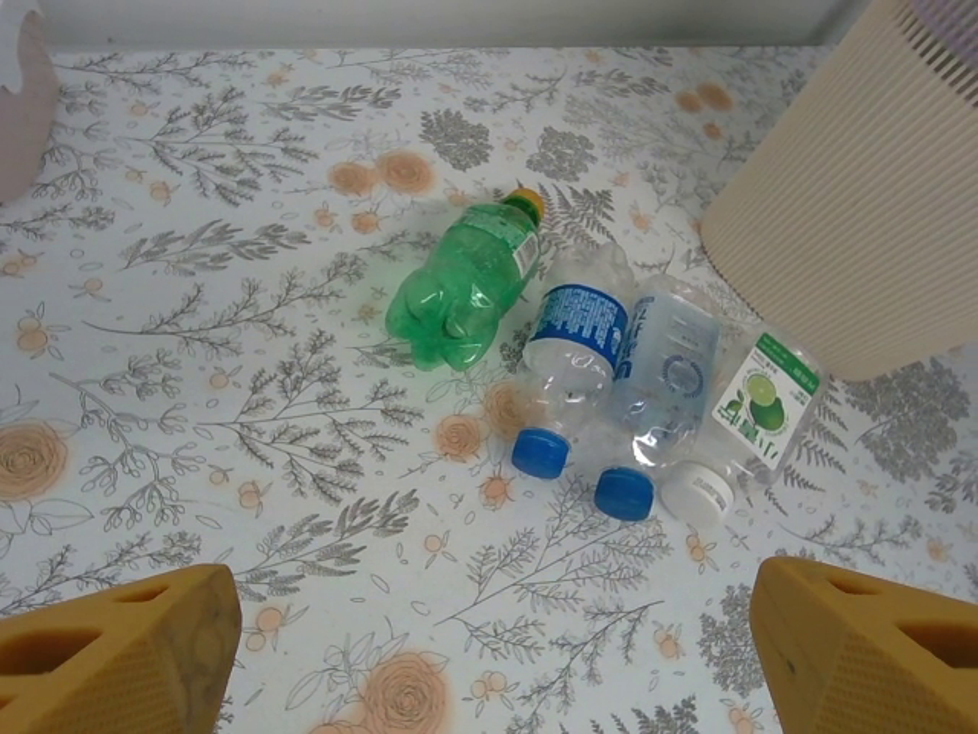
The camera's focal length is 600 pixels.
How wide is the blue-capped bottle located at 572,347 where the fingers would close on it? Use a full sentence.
The width of the blue-capped bottle located at 572,347 is 0.053 meters.
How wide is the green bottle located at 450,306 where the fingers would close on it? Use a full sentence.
In reality, the green bottle located at 450,306 is 0.055 meters wide.
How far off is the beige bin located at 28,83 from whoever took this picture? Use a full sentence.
The camera's distance to the beige bin located at 28,83 comes out to 0.328 meters.
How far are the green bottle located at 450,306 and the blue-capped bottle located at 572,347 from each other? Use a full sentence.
The distance from the green bottle located at 450,306 to the blue-capped bottle located at 572,347 is 0.078 meters.
